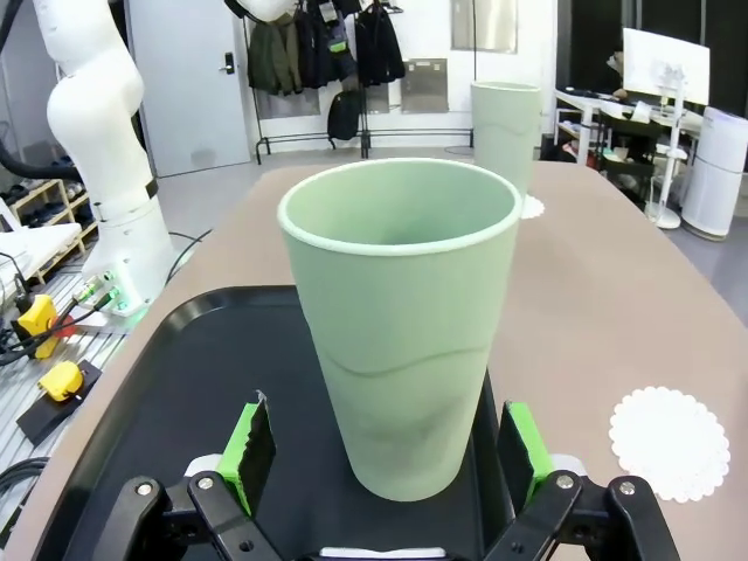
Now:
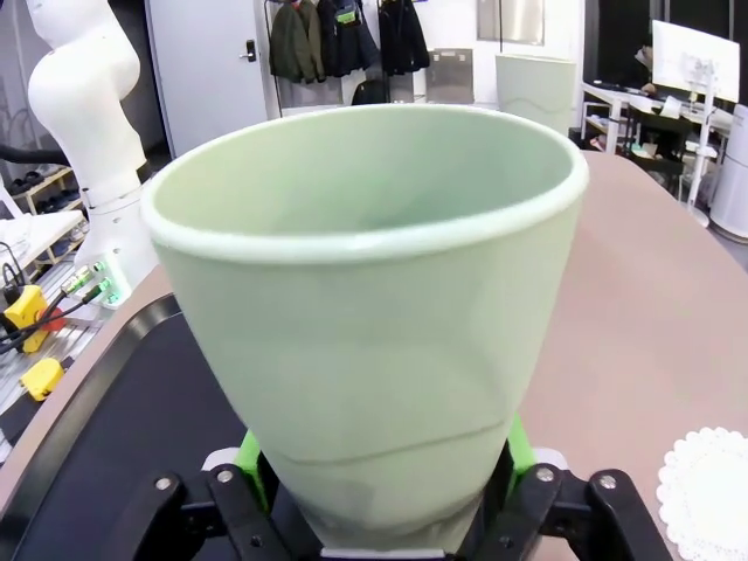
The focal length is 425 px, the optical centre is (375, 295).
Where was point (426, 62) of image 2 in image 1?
[401, 73]
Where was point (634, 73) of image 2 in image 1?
[606, 77]
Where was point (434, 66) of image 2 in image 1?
[409, 75]
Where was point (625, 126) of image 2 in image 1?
[597, 132]
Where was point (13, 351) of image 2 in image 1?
[25, 357]
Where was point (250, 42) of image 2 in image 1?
[229, 55]
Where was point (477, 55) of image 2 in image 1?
[451, 64]
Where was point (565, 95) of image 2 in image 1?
[533, 119]
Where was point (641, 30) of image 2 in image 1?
[612, 37]
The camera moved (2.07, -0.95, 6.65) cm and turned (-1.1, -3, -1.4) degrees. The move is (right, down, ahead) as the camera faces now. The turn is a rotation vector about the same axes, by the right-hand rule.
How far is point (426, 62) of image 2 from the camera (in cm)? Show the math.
Same point in image 1: (401, 73)
Lens distortion: too large to triangulate
Depth by eye ≈ 321.0 cm
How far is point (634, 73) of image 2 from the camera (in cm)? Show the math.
Same point in image 1: (606, 77)
Lens distortion: too large to triangulate
Depth by eye ≈ 317.4 cm
